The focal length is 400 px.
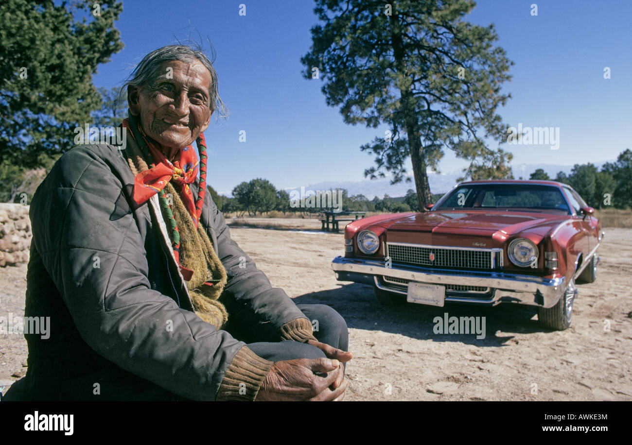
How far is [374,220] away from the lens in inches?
187

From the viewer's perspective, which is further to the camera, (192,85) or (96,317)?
(192,85)

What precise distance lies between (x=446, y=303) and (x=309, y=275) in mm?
2876

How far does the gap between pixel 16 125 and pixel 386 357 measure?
14412 millimetres

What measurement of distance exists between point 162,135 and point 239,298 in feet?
2.35

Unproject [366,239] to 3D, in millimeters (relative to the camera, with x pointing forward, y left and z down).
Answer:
(4527, -573, 197)

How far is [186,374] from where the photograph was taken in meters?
1.03

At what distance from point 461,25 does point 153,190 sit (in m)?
17.5

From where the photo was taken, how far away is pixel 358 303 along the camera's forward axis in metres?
5.16

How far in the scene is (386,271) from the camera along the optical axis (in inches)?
166

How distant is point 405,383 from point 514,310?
107 inches

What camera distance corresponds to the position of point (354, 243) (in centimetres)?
460

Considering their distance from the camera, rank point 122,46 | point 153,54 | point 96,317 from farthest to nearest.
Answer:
point 122,46 → point 153,54 → point 96,317

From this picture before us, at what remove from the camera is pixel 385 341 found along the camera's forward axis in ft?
12.3

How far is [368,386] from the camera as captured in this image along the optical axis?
2.77 m

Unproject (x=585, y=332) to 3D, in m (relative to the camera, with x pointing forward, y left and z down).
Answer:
(4.00, -2.72, 1.10)

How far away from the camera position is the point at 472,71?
15.7 meters

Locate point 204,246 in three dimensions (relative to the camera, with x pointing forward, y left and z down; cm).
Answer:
(151, 42, 9)

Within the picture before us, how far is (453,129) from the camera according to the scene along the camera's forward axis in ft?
50.4

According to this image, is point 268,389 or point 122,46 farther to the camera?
point 122,46

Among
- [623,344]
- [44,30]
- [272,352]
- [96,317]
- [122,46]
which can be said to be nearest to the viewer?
[96,317]

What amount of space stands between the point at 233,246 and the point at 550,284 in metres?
2.91

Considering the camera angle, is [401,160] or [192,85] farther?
[401,160]
